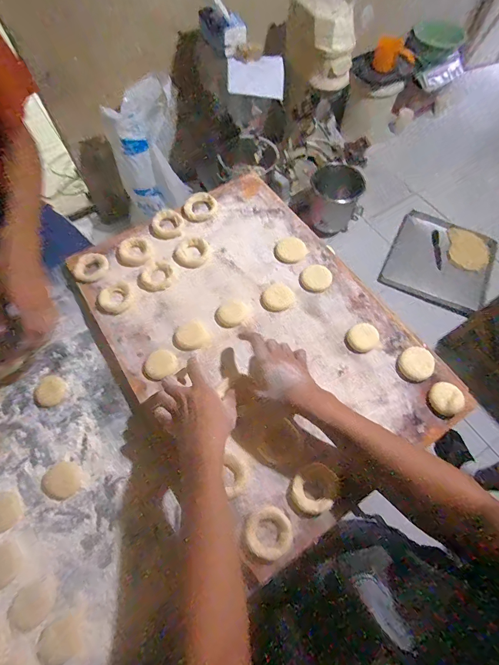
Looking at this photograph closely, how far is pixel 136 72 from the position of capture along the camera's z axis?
143.3 centimetres

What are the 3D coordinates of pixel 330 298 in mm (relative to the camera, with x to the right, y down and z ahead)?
(144, -60, 591)

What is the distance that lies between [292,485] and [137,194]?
145.6 cm

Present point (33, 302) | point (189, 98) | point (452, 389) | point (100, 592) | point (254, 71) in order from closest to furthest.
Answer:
point (100, 592) < point (452, 389) < point (33, 302) < point (254, 71) < point (189, 98)

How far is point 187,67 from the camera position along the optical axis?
1.40 m

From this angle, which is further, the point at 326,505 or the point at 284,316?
the point at 284,316

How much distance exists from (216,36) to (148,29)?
0.29 metres

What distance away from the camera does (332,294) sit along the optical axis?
59.4cm

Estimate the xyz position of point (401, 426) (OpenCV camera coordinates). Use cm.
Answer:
(22.7, 14.1, 49.8)

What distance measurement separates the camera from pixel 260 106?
1394 mm

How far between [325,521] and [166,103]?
1691mm

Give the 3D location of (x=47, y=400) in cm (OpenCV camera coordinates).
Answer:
(-32.7, 11.0, 54.1)

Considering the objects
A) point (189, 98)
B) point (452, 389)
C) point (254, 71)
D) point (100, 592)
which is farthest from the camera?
point (189, 98)

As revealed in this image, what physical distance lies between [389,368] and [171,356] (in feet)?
1.16

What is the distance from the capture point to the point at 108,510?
1.555ft

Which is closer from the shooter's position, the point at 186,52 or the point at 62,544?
the point at 62,544

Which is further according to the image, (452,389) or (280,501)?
(452,389)

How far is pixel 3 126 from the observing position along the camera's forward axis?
1.707 ft

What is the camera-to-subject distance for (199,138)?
1602 millimetres

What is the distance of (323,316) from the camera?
58.0 cm

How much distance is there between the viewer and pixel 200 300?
59.4 cm

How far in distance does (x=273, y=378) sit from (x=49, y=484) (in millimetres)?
363

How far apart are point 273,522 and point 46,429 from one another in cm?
37.1
